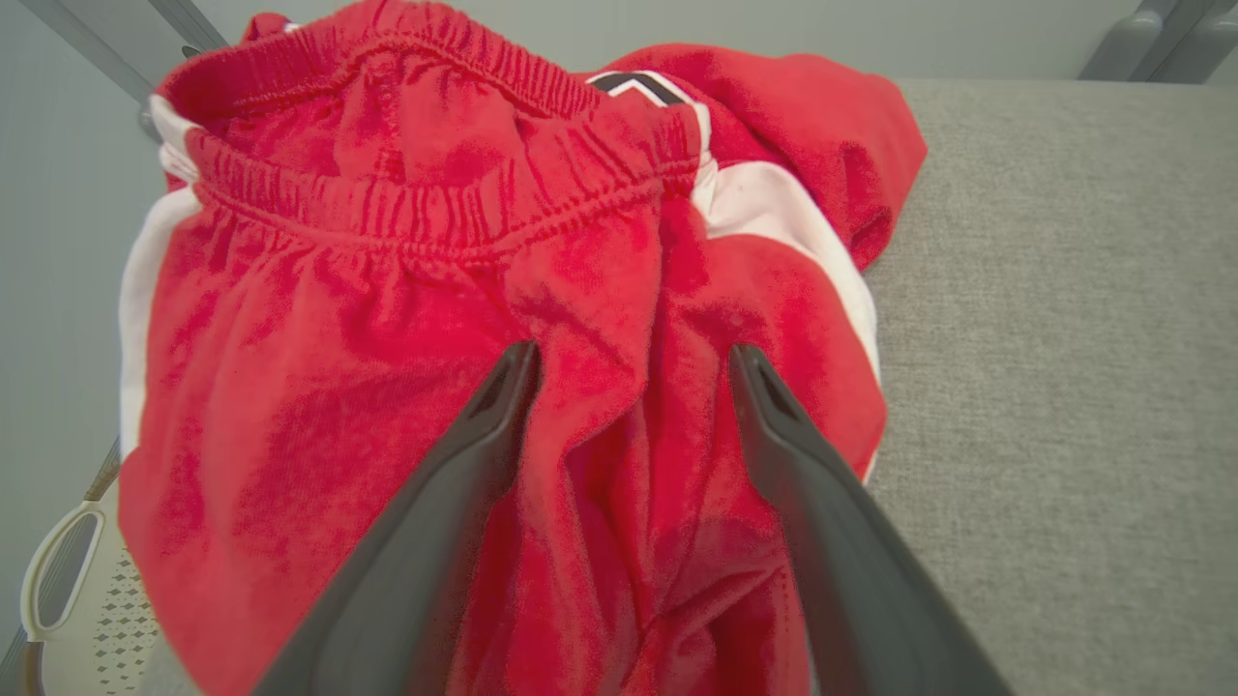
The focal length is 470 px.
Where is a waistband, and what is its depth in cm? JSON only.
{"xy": [621, 151], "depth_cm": 11.3}
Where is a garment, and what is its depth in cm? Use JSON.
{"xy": [436, 204], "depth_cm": 11.5}
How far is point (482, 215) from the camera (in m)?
0.11
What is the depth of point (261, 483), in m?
0.10
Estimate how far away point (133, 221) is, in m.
0.51
